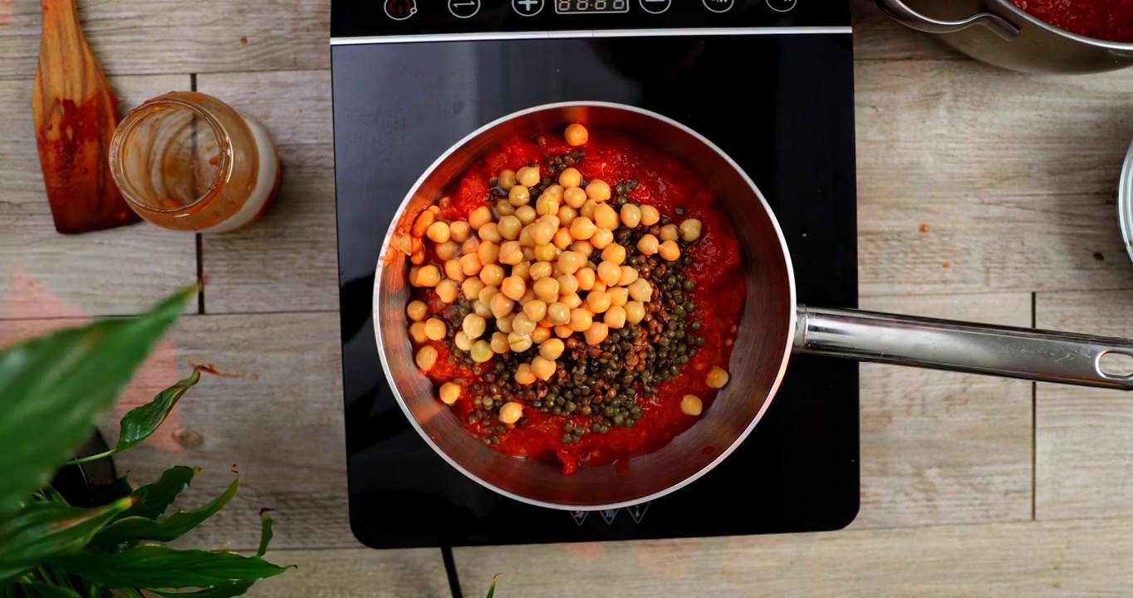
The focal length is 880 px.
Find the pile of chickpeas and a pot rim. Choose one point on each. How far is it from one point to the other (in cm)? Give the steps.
Pile of chickpeas: pixel (537, 271), depth ≈ 45.3 cm
Pot rim: pixel (694, 475), depth ≈ 44.3 cm
Difference in the image plane ≈ 13.0 cm
Depth difference = 45.3 - 44.3 = 1.0 cm
Total distance = sqrt(difference in the image plane^2 + depth difference^2) = sqrt(13.0^2 + 1.0^2) = 13.0 cm
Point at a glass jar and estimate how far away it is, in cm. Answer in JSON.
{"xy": [193, 164], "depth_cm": 53.3}
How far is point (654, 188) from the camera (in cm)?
49.3
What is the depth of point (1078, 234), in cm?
56.5
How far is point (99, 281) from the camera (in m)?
0.549
